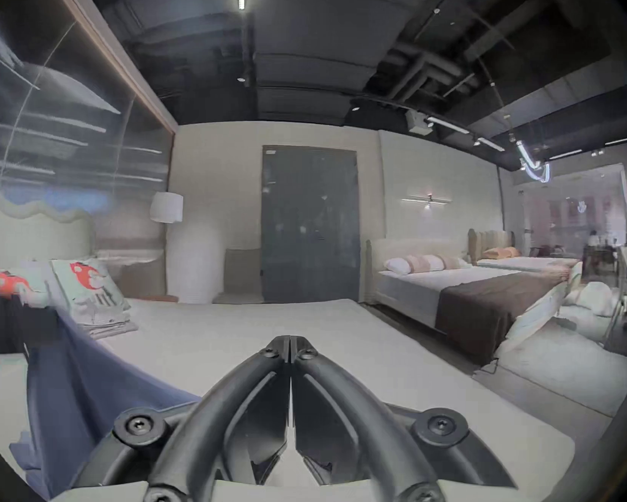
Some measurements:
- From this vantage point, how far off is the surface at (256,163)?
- 280.7 centimetres
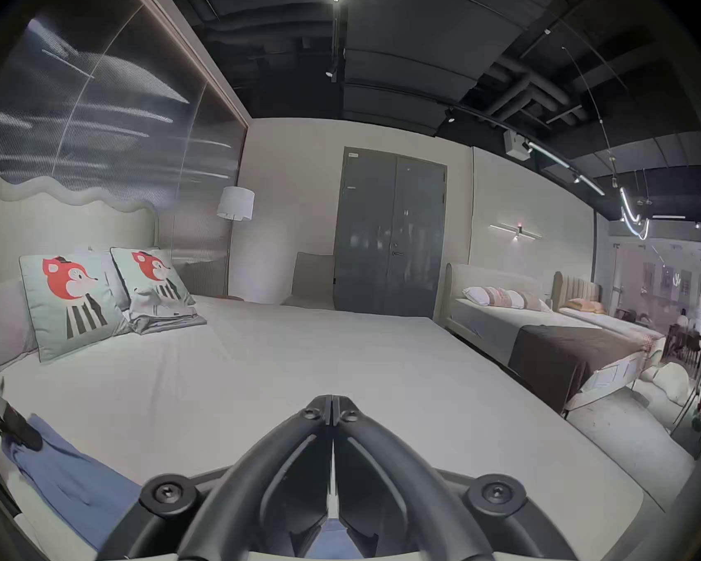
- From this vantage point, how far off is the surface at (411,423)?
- 43.0 centimetres
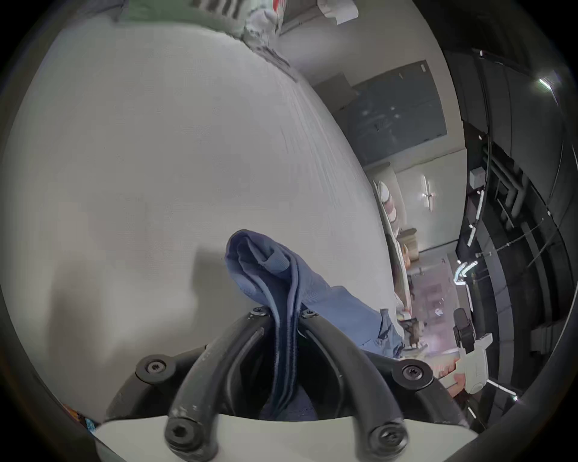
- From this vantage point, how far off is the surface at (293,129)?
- 33.6 centimetres
